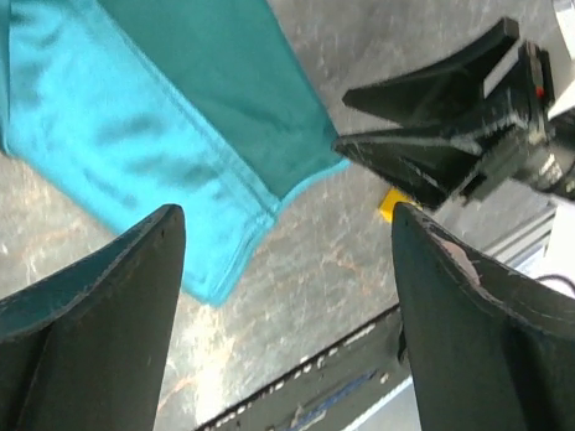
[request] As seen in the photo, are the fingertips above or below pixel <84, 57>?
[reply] below
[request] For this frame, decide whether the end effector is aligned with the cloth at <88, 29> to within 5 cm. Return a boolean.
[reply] false
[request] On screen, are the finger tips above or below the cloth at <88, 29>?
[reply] below
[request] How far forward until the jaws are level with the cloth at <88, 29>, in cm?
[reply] 11.9 cm
